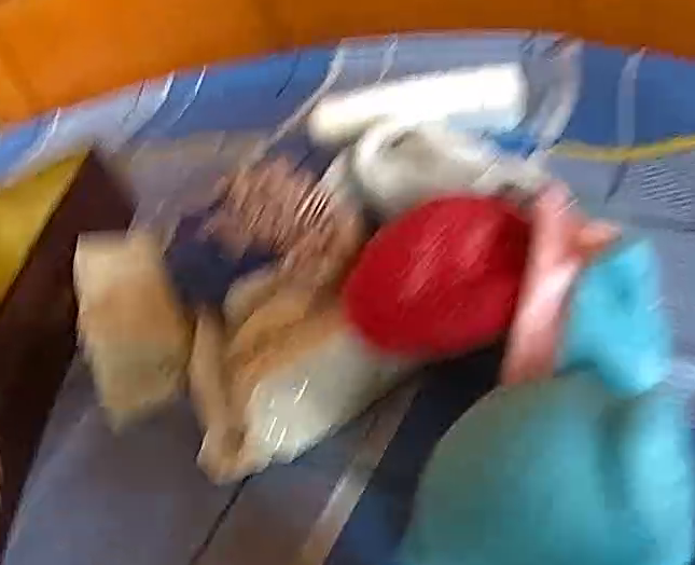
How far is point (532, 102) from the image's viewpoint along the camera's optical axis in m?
0.355

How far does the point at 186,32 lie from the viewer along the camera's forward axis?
1.879ft

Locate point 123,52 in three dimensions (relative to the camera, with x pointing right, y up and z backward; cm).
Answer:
(-21.8, 24.7, -62.3)

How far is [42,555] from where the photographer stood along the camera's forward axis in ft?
0.693

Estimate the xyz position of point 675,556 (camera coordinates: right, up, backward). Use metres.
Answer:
(0.065, -0.049, -0.110)

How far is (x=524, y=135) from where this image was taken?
1.086 feet

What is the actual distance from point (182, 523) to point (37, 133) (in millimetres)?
586

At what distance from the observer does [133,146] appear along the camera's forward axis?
1.618ft

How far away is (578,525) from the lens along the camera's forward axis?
10.8 centimetres

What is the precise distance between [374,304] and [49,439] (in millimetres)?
162

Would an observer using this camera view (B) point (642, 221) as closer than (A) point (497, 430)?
No

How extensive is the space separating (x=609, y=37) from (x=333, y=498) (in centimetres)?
36.2

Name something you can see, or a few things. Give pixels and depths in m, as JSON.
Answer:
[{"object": "teal plush toy", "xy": [564, 522], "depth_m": 0.109}]

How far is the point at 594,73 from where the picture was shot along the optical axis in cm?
34.1

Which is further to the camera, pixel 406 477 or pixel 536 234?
pixel 406 477

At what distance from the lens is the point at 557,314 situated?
0.155 m

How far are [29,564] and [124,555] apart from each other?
0.046 meters

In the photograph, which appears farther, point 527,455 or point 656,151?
point 656,151
